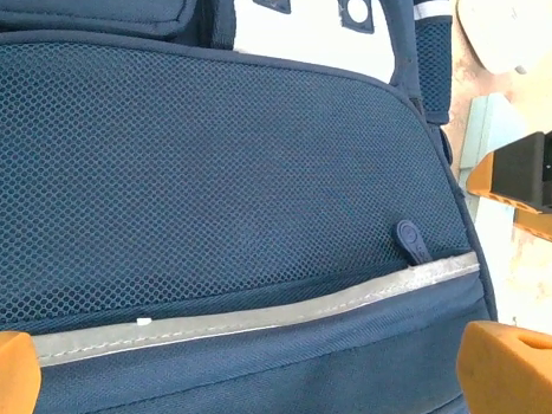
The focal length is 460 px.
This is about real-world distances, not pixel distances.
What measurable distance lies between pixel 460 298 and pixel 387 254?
36 mm

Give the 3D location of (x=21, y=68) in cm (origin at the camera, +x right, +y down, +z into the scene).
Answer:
(-7.4, -4.0, 12.7)

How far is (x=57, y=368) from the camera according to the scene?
0.107 metres

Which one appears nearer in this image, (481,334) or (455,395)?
(481,334)

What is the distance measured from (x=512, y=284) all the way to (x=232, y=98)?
1.479 feet

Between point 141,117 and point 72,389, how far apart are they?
0.080 meters

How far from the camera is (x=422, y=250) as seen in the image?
186 millimetres

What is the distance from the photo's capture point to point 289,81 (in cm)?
17.8

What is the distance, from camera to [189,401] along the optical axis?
0.408 feet

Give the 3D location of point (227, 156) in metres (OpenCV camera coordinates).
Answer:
(-0.017, -0.017, 0.156)

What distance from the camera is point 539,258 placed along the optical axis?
556 millimetres

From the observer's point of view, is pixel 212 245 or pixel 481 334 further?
pixel 212 245

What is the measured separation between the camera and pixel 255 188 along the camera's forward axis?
15.8 centimetres

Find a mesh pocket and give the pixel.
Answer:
[174, 194]

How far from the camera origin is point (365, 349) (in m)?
0.160

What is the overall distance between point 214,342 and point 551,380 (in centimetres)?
8.1

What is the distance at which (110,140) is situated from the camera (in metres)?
0.136

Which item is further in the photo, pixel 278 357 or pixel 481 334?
pixel 278 357
